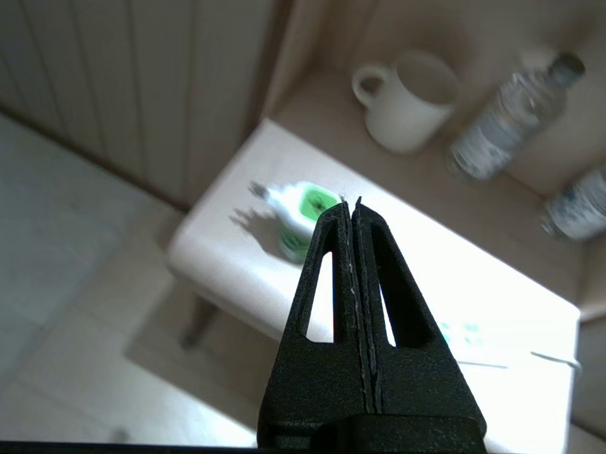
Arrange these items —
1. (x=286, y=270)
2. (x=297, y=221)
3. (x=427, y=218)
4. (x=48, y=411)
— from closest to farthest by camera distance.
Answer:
(x=297, y=221) → (x=286, y=270) → (x=427, y=218) → (x=48, y=411)

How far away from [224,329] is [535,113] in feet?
2.731

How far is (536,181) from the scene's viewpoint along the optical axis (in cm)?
57.7

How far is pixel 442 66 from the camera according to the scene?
19.79 inches

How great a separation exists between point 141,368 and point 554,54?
0.991 m

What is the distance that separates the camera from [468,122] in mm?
556

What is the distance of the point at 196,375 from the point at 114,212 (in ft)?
1.577

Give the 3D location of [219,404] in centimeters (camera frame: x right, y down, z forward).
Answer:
(-19.8, 42.2, 97.0)

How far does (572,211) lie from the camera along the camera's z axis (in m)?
0.510

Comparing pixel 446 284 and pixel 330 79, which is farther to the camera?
pixel 330 79

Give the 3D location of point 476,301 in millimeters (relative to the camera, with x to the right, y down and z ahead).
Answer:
(205, 88, 476)

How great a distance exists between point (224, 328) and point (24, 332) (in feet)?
1.479

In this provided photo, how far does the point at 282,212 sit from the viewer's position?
0.378 meters

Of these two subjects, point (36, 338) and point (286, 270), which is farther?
point (36, 338)

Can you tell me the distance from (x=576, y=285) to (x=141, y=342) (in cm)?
90.1

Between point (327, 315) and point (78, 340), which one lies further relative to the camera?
point (78, 340)

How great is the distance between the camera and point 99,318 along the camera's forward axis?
3.245 feet

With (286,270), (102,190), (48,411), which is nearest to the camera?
(286,270)

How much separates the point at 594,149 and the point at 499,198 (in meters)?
0.125

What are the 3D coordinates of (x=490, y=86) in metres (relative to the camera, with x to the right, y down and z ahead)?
(0.234, -0.175, 0.503)

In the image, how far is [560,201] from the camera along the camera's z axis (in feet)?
1.722

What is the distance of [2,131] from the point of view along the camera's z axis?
113.8 centimetres

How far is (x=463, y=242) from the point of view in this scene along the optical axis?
0.509 metres
